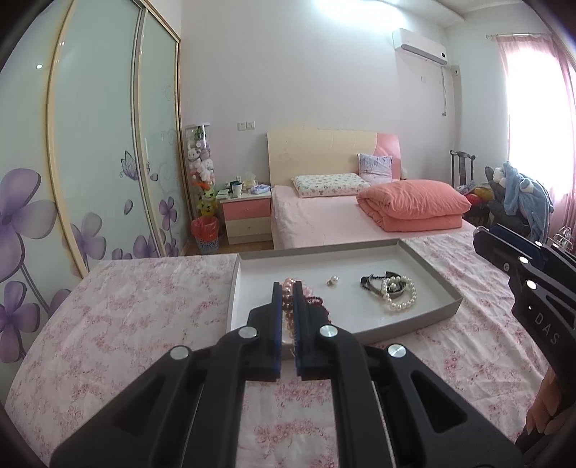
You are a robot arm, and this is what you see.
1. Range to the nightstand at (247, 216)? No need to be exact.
1991 mm
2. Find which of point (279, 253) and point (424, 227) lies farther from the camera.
point (424, 227)
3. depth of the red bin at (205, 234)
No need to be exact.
1887 mm
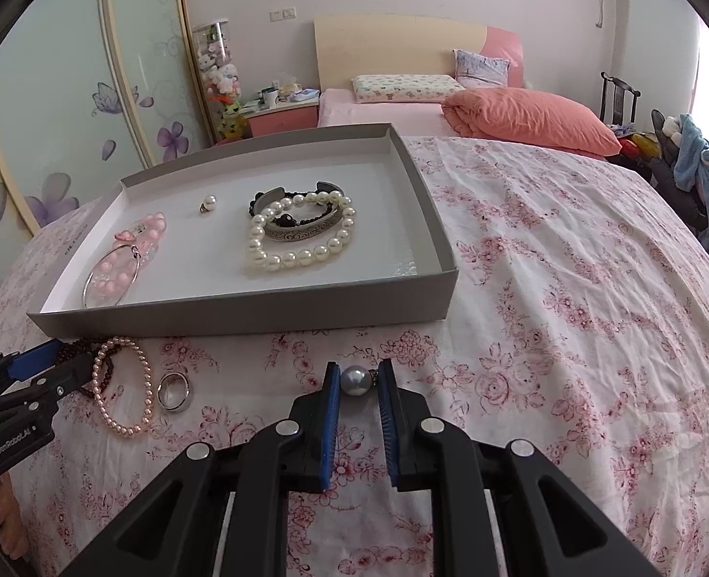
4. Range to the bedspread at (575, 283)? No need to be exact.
153 mm
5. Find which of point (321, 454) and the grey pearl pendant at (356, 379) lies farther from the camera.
the grey pearl pendant at (356, 379)
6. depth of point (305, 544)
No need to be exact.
80 mm
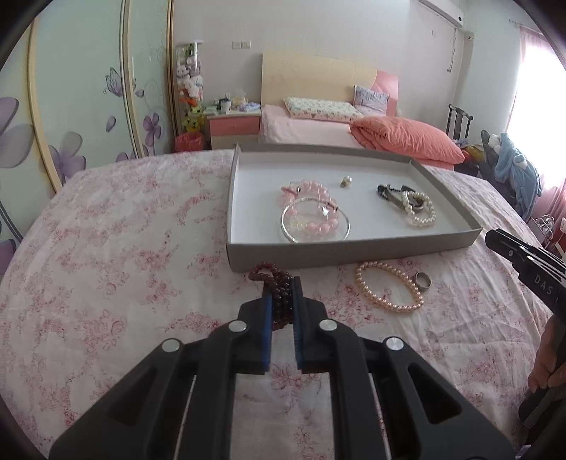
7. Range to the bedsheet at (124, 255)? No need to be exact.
182 mm
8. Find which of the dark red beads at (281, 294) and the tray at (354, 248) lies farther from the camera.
the tray
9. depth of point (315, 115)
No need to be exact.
1567 mm
